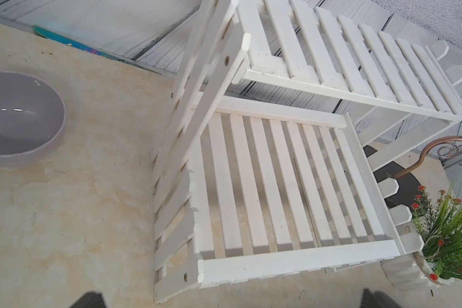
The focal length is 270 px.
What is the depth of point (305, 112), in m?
0.413
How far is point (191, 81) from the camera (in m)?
0.266
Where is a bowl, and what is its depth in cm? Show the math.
Position in the image: (3, 114)
Edges: (0, 165), (7, 71)
Apparent size = sqrt((7 - 0)**2 + (165 - 71)**2) = 94 px
Physical size ~ 11.6 cm
Distance = focal length * physical size / apparent size = 270 * 11.6 / 94 = 33.3 cm
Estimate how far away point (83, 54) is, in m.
0.469
